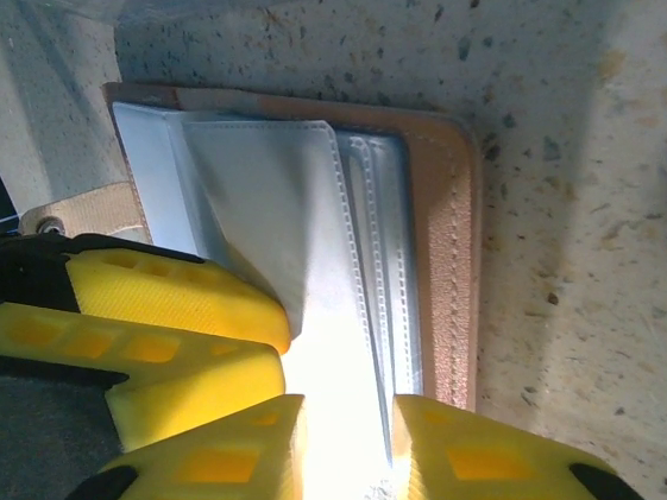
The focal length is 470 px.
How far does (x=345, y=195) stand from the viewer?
3.80 inches

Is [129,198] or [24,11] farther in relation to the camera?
[24,11]

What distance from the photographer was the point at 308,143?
0.098 m

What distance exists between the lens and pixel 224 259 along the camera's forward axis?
146mm

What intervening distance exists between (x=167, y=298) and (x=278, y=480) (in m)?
0.081

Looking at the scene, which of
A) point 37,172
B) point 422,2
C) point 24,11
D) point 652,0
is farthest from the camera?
point 37,172

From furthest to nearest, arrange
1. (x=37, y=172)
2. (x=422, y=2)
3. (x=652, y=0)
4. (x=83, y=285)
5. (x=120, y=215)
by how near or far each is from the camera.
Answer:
(x=37, y=172) → (x=120, y=215) → (x=83, y=285) → (x=422, y=2) → (x=652, y=0)

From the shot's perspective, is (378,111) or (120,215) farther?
(120,215)

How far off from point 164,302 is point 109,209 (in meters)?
0.088

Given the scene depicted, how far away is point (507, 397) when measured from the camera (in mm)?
95

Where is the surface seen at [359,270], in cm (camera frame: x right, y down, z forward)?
(0.6, 0.4, 10.3)

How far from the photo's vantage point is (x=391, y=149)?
8.5cm

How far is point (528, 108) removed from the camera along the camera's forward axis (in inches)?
2.71

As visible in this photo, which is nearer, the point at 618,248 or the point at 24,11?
the point at 618,248

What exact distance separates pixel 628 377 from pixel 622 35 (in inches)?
2.05

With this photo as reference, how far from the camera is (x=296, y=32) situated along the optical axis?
3.86 inches

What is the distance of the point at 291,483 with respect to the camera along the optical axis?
7.2cm

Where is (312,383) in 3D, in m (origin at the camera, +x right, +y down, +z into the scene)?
(-0.006, 0.040, 0.142)

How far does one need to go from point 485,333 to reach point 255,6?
87mm

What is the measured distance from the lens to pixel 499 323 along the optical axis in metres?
0.089

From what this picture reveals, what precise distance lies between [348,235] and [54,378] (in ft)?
0.201

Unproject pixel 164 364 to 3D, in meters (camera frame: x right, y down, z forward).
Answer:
(-0.034, 0.023, 0.093)

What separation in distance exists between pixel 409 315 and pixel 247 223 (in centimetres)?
5.4
